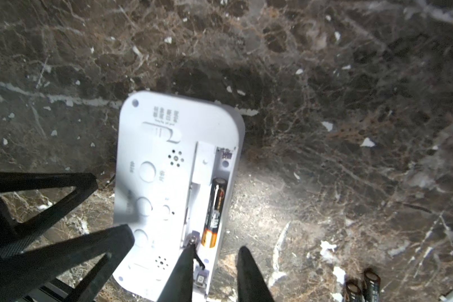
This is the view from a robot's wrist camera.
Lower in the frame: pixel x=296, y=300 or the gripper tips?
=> In the frame, pixel x=296, y=300 appears lower than the gripper tips.
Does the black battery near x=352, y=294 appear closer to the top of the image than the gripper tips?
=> No.
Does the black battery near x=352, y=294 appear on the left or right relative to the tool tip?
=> Right, judging by the image.
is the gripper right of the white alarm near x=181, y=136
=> yes
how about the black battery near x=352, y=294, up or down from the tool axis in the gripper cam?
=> Shift down, then it points at the black battery near x=352, y=294.
